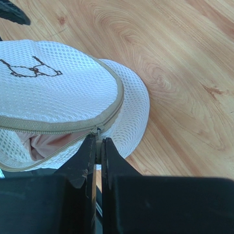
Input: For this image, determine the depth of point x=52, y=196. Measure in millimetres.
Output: Maybe 32 mm.
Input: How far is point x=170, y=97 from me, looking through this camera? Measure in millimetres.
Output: I'd estimate 279 mm.
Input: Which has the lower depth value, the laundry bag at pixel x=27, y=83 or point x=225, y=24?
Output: Pretty sure it's the laundry bag at pixel x=27, y=83.
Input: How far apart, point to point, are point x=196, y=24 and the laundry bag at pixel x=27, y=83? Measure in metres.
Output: They're about 0.226 m apart.
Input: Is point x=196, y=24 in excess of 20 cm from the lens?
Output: yes
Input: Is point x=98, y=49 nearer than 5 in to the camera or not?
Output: no
